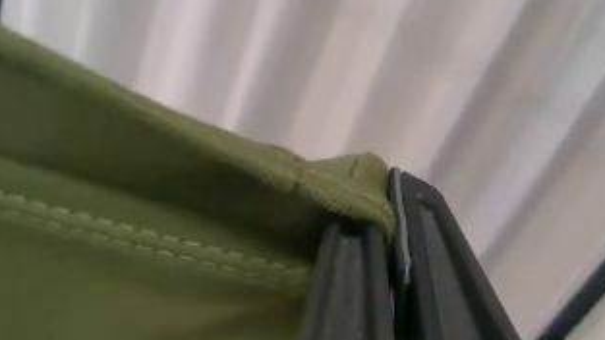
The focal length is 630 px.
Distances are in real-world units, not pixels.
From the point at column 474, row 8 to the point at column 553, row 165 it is 0.338 meters.
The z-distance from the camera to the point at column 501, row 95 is 1.196 meters.
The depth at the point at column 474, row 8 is 1.165 meters.
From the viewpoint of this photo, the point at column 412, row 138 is 1.306 meters away.
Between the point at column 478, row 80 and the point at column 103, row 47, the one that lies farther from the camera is the point at column 103, row 47.
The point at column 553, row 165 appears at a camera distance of 1.204 meters.
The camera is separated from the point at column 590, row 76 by 1.125 meters.
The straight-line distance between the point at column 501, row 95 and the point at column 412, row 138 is 0.203 meters.
